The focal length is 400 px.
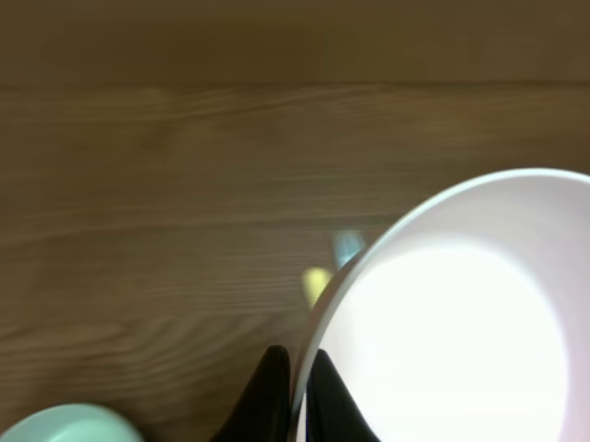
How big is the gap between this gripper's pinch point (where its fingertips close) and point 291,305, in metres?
0.271

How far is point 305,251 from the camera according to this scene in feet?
1.253

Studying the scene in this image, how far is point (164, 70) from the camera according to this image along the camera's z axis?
42.5 cm

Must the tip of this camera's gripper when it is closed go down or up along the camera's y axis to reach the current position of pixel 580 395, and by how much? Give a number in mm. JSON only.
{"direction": "down", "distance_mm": 20}

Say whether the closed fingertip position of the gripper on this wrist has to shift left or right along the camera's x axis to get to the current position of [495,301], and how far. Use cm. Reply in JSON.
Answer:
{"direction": "right", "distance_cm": 6.3}

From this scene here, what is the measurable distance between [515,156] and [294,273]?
28.0 centimetres

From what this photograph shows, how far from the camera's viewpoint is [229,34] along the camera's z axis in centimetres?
38.8

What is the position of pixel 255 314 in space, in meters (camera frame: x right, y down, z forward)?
(-0.036, 0.084, 0.357)

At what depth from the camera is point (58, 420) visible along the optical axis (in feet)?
0.949

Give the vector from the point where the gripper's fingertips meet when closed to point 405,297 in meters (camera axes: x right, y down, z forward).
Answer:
(0.033, -0.011, 0.025)

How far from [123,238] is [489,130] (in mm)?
406

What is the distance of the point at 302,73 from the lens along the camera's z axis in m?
0.441

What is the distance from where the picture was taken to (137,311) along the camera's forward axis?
0.353 m

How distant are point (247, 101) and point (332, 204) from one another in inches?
5.97

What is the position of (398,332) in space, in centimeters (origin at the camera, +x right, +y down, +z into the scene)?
(3.1, 3.4, 12.0)

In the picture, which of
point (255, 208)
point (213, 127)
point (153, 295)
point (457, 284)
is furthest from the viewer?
point (213, 127)

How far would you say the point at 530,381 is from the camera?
0.409 ft

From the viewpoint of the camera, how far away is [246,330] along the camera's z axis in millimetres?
352

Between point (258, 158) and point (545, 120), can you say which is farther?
point (545, 120)

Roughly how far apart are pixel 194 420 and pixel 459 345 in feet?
0.889

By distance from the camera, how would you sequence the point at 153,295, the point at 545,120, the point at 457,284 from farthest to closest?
the point at 545,120 → the point at 153,295 → the point at 457,284

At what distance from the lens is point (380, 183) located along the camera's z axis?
0.414m

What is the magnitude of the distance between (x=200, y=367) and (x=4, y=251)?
0.695 feet

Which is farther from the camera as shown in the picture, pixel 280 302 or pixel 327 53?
pixel 327 53

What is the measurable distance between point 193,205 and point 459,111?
1.031ft

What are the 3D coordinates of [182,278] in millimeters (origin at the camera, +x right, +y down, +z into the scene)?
(-103, 52, 366)
